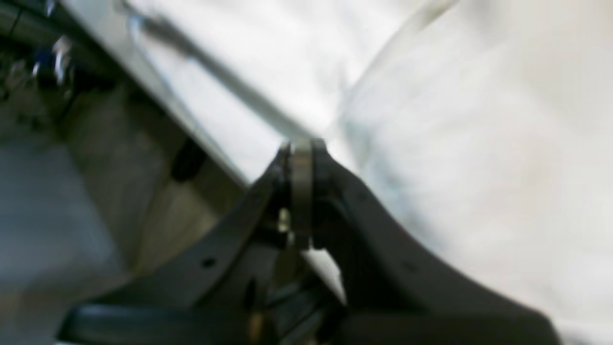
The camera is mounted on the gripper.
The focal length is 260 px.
Prompt: distance from camera to pixel column 291, row 160? Measure in centimetres. Digits only.
Response: 9.7

Prompt: Out of pixel column 324, row 188 and pixel column 291, row 96, which one is the farther away?
Response: pixel column 291, row 96

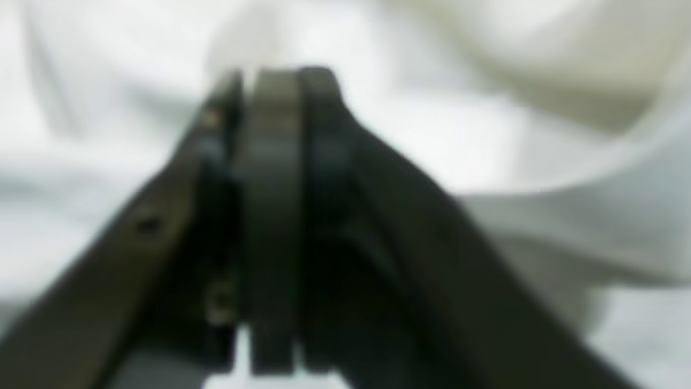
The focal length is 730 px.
Prompt: distance from camera to pixel column 564, row 352? Measure in centimetres. Digits only.
Response: 6.7

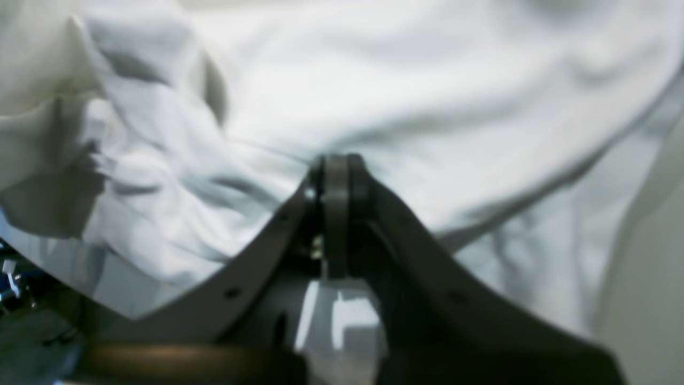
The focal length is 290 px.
Prompt: distance from camera to pixel column 361, row 141? Measure in centimetres. Digits only.
Response: 14.6

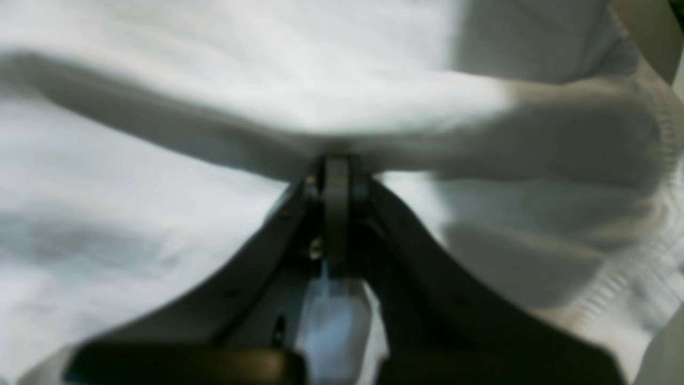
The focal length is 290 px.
Prompt: distance from camera to pixel column 125, row 238? Measure in centimetres. Digits only.
Response: 11.3

